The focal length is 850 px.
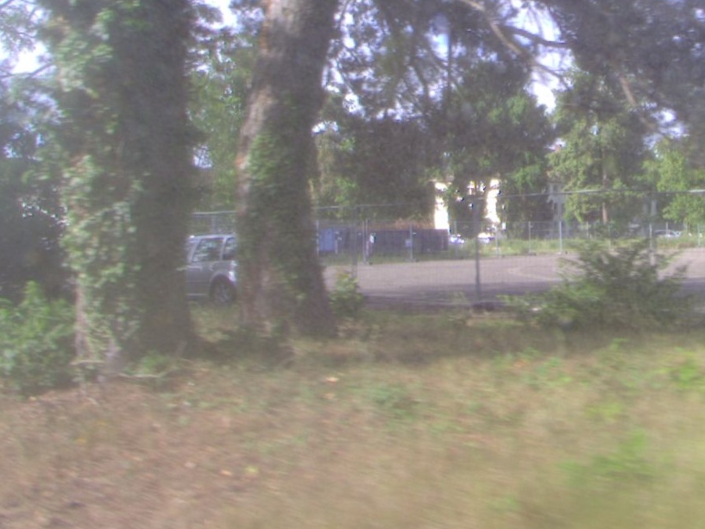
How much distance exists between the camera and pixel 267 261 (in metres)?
8.99

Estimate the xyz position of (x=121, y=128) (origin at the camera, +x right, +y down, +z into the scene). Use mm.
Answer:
(-1675, -988, 6831)

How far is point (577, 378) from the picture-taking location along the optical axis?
20.3ft

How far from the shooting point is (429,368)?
7066 mm

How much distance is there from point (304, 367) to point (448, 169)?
10.2m

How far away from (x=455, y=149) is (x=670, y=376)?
13166 mm

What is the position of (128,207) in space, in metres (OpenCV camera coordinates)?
(-1.62, -0.41, 6.82)

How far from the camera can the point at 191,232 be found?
718cm

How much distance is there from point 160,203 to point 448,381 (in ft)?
8.57

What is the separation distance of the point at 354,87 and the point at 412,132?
1.62 meters

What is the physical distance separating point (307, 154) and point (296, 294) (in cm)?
154

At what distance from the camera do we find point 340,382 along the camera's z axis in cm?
641

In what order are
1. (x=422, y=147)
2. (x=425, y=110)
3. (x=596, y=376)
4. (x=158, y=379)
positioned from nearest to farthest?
(x=596, y=376), (x=158, y=379), (x=425, y=110), (x=422, y=147)

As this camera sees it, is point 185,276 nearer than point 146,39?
No

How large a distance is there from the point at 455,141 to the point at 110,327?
12.7 m

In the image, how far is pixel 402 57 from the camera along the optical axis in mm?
13547

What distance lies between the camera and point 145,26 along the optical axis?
22.0 ft

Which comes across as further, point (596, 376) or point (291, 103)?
point (291, 103)

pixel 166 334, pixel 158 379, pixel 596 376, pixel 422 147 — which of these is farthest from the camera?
pixel 422 147

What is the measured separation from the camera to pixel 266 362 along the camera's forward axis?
23.4 feet

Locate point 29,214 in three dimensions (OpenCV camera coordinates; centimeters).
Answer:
(-493, -78, 1478)

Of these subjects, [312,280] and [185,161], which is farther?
[312,280]

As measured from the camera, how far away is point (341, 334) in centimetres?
950
